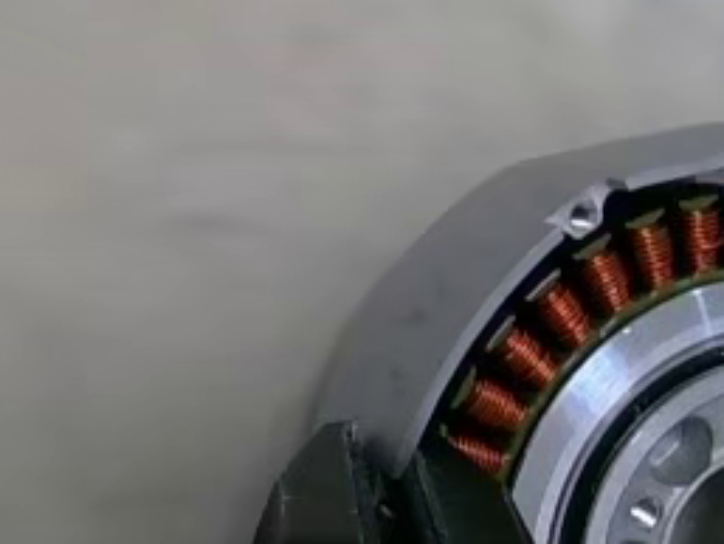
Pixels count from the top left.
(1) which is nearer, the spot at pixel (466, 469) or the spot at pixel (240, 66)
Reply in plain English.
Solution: the spot at pixel (466, 469)
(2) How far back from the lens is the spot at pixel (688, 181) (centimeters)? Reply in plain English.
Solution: Looks like 10.9cm.
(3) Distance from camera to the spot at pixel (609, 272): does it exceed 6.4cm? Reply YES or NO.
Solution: YES.
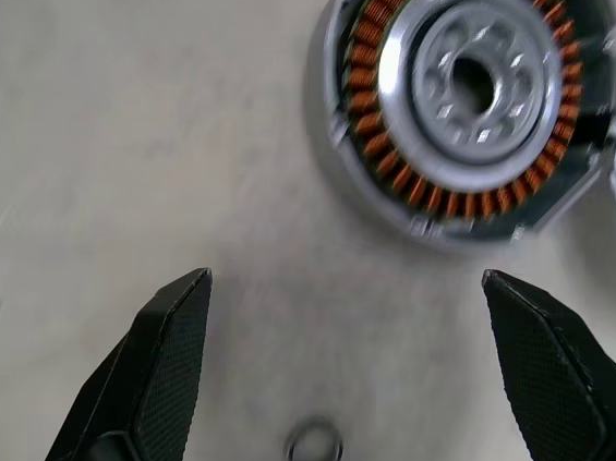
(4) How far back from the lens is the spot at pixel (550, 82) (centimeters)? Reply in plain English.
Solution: Looks like 12.0cm.
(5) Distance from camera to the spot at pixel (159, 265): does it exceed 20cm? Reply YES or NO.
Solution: NO.
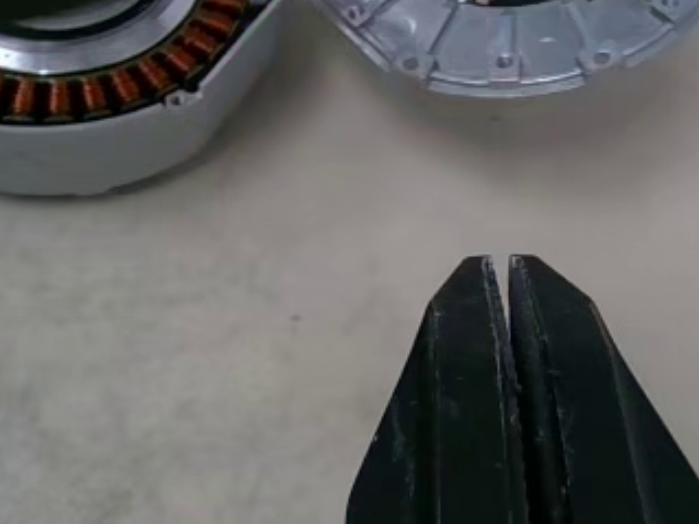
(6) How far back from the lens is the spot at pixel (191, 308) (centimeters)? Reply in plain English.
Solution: Looks like 15.4cm.
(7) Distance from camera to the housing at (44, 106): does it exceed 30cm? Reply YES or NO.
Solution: NO.
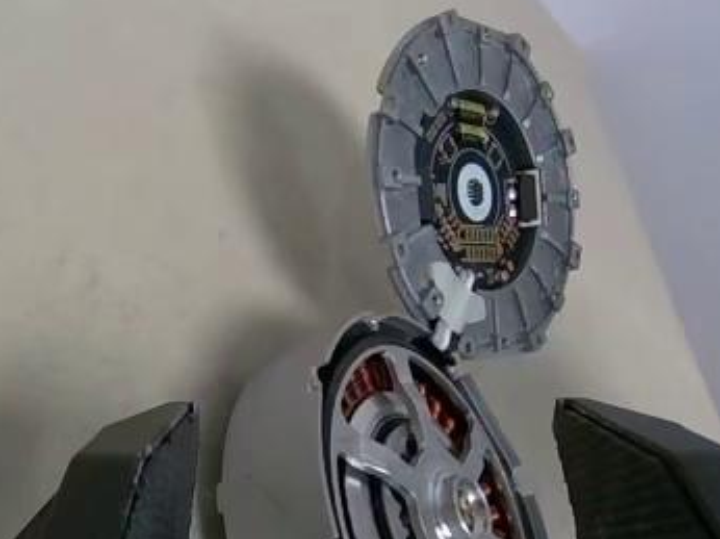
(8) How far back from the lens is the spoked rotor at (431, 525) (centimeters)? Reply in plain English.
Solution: Looks like 16.1cm.
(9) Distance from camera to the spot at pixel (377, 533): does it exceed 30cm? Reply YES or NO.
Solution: NO.
